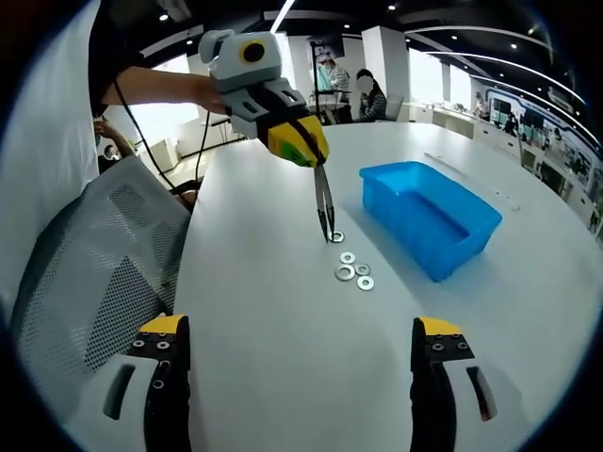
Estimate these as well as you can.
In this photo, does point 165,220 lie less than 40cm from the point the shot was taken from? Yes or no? Yes.
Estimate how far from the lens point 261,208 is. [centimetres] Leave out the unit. 29
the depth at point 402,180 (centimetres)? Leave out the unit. 27
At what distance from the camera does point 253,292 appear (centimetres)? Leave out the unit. 18
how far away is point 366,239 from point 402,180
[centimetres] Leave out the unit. 13
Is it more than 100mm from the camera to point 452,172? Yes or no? Yes.
